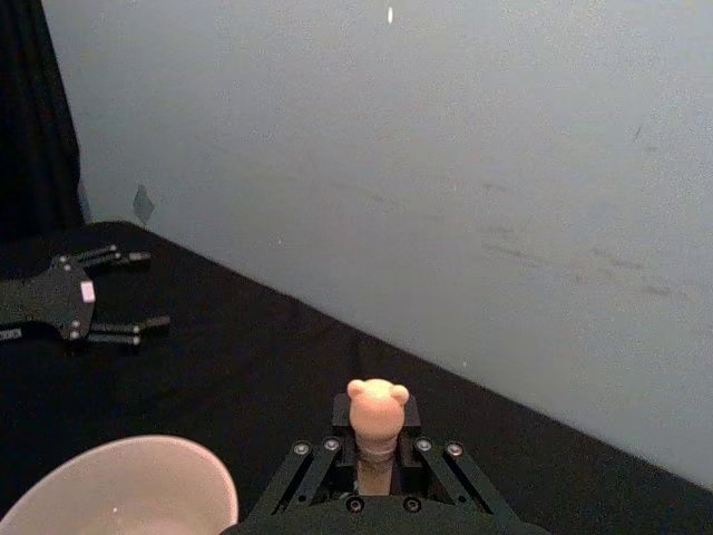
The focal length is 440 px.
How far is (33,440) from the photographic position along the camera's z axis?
37.5 centimetres

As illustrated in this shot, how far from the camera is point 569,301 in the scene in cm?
41.1

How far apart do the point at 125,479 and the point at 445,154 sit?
38.5 centimetres

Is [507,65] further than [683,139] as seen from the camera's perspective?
Yes

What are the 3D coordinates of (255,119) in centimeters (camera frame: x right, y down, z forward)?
(-12.7, -19.1, 56.6)

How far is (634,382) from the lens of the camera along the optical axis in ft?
1.317

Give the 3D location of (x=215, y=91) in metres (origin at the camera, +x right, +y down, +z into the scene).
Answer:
(-0.187, -0.238, 0.590)

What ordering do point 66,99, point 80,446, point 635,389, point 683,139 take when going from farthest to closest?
point 66,99, point 635,389, point 80,446, point 683,139

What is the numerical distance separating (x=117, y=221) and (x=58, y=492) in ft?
2.226

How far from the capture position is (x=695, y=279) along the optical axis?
34.8 centimetres

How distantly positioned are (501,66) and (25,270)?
687 mm

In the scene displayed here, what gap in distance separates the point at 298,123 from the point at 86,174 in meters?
0.585

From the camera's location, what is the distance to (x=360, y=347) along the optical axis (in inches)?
20.92

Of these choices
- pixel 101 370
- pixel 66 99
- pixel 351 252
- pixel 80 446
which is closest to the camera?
pixel 80 446

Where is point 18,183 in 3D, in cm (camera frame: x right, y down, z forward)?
(-63.7, -16.0, 82.6)

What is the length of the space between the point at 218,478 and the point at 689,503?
0.389 metres

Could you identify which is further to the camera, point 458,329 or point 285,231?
point 285,231

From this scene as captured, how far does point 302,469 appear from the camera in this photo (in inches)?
4.96

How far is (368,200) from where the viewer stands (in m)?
0.505

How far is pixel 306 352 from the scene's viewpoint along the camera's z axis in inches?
20.28

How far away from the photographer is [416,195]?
46.8 centimetres

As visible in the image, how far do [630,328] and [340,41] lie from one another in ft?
1.306

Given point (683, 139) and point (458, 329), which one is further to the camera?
point (458, 329)
